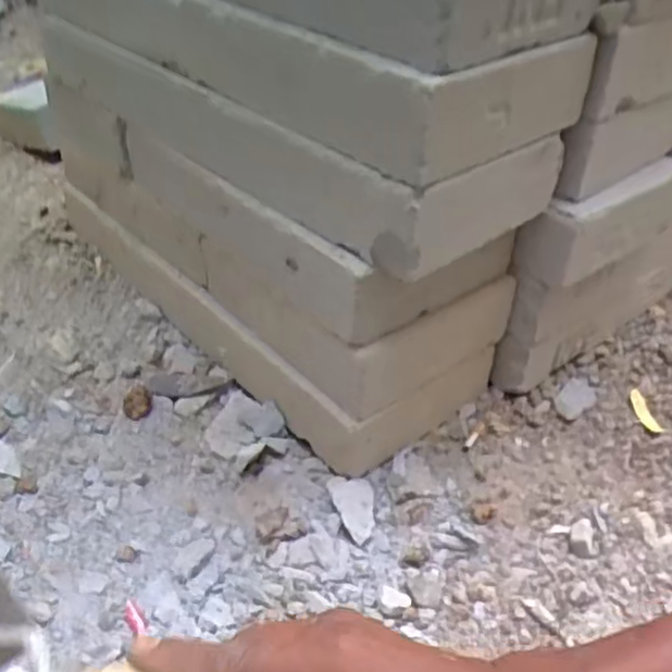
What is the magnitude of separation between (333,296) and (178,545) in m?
0.251

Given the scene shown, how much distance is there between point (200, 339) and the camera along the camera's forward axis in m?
0.772

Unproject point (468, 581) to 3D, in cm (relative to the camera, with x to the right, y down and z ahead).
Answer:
(10.9, 20.2, 58.2)

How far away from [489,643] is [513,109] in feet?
1.316

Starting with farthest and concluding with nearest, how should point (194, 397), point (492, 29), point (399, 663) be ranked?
point (194, 397), point (492, 29), point (399, 663)

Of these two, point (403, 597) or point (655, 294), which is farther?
point (655, 294)

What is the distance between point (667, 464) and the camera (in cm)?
70.7

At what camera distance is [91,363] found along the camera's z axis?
29.36 inches

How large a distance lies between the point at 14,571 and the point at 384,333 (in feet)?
1.165

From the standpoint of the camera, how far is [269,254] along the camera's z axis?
61.9 cm

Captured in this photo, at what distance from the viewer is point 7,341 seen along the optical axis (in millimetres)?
768

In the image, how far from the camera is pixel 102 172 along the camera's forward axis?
32.12 inches

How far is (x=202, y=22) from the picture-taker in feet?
1.858

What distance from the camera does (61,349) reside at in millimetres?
744

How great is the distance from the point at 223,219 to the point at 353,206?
0.581ft

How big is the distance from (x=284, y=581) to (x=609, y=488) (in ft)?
1.083

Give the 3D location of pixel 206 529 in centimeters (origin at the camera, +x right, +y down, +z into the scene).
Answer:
(-11.3, 16.8, 61.4)

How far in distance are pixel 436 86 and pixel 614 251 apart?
0.316 m

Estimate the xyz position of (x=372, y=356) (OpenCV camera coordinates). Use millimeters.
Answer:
(30, 16, 574)

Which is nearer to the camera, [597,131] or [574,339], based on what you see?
[597,131]

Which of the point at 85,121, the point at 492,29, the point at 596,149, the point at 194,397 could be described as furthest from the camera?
the point at 85,121

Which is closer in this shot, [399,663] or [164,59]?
[399,663]

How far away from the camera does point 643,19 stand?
20.32 inches
